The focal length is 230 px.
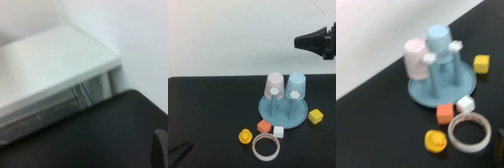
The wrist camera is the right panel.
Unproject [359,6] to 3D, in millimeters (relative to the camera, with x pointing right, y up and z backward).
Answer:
(-157, 203, -608)

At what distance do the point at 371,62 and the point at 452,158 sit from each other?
395mm

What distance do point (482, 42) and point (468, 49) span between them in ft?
0.20

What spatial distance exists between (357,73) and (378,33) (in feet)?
0.45

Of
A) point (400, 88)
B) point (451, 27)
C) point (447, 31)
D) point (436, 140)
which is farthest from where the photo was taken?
point (451, 27)

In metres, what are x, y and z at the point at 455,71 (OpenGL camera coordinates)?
(0.096, 0.033, -0.607)

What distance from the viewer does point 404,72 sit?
0.72 m

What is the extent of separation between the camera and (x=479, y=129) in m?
0.51

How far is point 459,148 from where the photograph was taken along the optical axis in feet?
1.58

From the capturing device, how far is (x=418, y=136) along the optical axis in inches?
20.96

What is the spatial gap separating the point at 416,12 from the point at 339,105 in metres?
0.38

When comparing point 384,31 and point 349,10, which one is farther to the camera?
point 384,31

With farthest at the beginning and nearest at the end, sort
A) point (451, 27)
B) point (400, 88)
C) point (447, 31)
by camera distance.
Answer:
point (451, 27) > point (400, 88) > point (447, 31)

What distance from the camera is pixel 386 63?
2.498ft

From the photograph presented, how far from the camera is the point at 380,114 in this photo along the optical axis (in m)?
0.60

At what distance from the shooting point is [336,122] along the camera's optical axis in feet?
2.00

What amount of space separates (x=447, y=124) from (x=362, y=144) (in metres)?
0.21

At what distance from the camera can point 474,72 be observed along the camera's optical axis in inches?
26.16

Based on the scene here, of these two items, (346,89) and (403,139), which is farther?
(346,89)

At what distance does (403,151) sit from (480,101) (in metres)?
0.23

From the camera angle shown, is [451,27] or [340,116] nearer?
[340,116]

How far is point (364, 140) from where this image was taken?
550 millimetres

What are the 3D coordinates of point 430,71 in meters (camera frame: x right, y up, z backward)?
(0.025, 0.030, -0.553)
